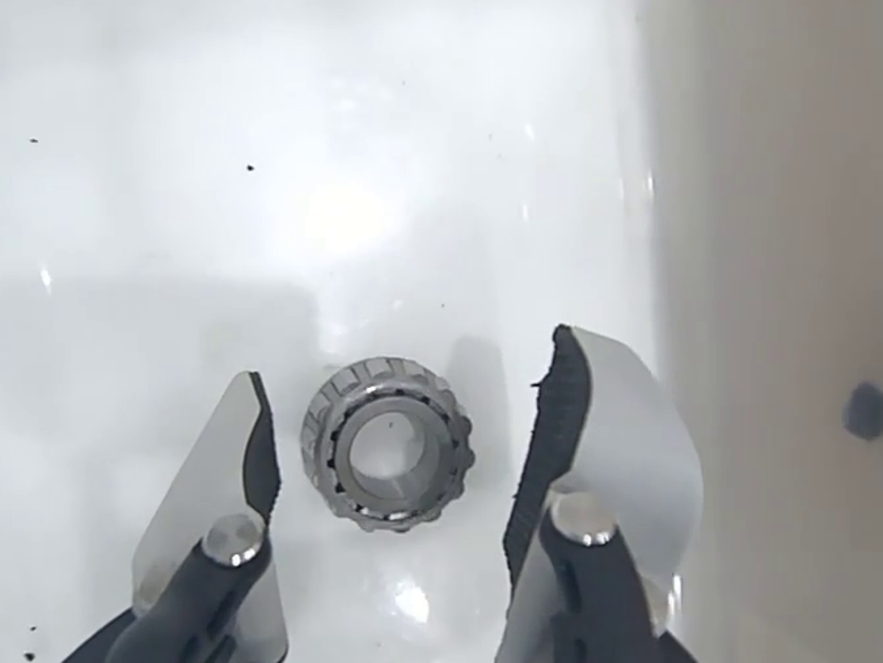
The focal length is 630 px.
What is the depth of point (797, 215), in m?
0.113
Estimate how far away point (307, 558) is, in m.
0.149
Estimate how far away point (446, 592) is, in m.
0.155
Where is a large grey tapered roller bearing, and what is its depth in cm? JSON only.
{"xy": [384, 435], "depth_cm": 14.2}
